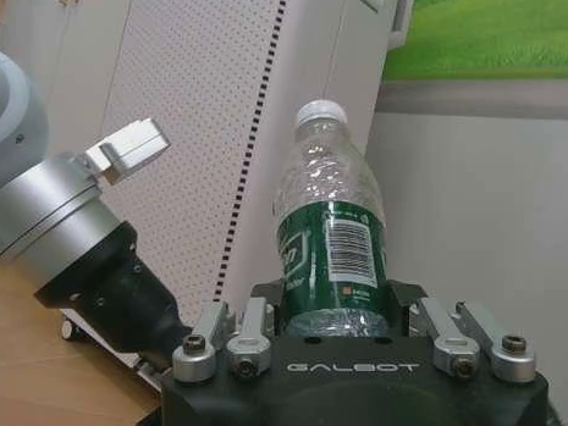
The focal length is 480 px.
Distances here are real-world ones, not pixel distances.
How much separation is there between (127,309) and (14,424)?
24.64 inches

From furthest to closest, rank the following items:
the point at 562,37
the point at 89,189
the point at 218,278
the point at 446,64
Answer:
the point at 446,64
the point at 562,37
the point at 218,278
the point at 89,189

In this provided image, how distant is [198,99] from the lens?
0.864 m

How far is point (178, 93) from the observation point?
2.995 ft

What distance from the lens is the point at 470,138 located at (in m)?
1.043

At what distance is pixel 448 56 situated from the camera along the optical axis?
3.608 feet

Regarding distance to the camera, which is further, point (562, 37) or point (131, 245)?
point (562, 37)

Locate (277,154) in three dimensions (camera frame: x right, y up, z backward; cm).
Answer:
(-0.9, 9.5, -77.2)

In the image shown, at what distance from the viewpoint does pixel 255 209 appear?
0.761 metres

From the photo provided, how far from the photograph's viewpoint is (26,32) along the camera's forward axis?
5.488 ft

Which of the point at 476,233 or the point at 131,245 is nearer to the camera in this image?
the point at 131,245

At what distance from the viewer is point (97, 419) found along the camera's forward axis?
82.6cm

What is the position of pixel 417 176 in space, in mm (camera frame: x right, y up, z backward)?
(321, 88, -1130)

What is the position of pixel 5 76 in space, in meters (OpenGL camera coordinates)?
(-0.160, 0.079, -0.279)

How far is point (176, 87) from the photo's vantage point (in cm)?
92.3

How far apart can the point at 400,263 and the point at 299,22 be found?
63.0cm

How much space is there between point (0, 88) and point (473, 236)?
0.946m

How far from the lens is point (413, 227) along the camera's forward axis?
1124mm

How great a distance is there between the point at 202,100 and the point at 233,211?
0.750 ft

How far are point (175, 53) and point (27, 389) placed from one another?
0.671 metres

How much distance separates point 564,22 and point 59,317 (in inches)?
53.29

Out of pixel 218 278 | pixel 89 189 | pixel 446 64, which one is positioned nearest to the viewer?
pixel 89 189

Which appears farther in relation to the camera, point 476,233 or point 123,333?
point 476,233
